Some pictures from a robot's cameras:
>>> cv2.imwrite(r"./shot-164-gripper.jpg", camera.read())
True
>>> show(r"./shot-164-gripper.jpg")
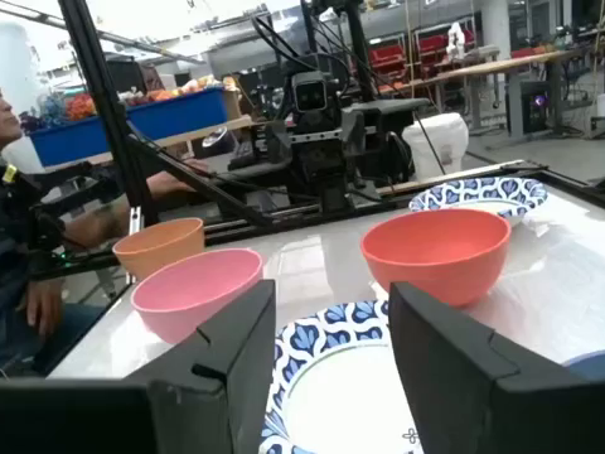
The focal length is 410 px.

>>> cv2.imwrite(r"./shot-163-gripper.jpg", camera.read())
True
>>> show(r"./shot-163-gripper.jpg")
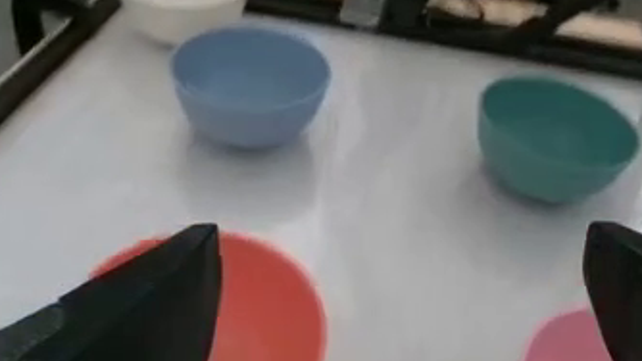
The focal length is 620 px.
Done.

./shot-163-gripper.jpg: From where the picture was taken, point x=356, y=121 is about 0.650 meters away.
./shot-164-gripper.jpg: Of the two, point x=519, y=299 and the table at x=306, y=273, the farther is the table at x=306, y=273.
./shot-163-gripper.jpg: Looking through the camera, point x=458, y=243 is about 0.533 meters away.
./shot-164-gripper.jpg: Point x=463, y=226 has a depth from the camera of 0.490 meters.
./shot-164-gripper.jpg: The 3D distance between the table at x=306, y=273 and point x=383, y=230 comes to 0.125 meters.
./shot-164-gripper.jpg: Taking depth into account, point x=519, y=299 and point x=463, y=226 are 0.112 meters apart.
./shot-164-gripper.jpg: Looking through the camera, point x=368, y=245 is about 0.471 meters away.
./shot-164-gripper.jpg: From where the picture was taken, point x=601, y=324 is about 0.353 meters away.
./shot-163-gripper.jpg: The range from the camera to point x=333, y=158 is 0.602 meters.
